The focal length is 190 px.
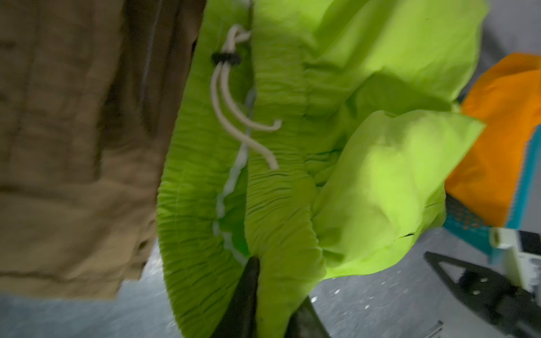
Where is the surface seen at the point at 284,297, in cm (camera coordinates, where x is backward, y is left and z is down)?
(-6.7, -0.5, 4.5)

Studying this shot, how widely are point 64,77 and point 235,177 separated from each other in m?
0.109

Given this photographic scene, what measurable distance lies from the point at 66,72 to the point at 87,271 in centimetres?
11.1

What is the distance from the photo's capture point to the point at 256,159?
0.117 metres

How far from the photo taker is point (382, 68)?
7.25 inches

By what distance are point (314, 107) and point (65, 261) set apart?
20.1cm

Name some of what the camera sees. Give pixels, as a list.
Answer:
- white drawstring (230, 127)

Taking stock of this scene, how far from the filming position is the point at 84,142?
11.2 centimetres

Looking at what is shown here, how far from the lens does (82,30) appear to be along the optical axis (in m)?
0.102

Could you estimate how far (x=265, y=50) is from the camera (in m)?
0.139

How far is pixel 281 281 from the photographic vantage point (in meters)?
0.072

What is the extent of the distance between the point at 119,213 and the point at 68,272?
0.127 ft

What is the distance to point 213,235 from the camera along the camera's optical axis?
0.431 ft

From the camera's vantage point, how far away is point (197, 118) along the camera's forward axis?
0.131 m

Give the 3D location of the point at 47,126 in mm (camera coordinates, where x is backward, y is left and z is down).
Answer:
(-105, 123, -18)

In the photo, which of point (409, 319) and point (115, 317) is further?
point (409, 319)

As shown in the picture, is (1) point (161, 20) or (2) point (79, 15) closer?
(2) point (79, 15)

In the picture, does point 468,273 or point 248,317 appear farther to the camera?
point 468,273
